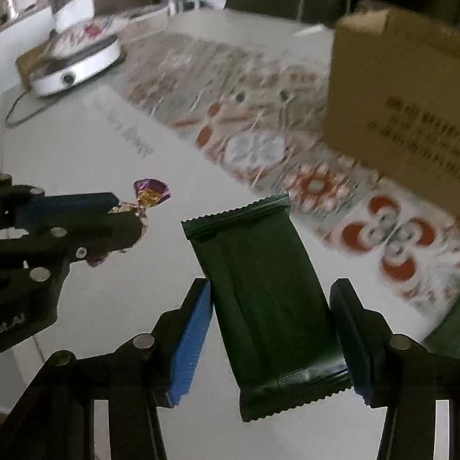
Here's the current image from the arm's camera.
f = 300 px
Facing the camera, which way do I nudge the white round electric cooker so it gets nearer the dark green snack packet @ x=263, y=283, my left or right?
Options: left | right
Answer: left
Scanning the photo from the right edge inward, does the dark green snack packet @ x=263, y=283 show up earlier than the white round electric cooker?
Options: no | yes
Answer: yes
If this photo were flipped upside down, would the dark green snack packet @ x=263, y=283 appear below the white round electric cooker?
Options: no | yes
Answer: no
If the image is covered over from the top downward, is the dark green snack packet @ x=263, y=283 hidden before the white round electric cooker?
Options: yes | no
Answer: no
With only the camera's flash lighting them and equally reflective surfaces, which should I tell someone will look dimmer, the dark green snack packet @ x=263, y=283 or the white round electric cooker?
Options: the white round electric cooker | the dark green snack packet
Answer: the white round electric cooker
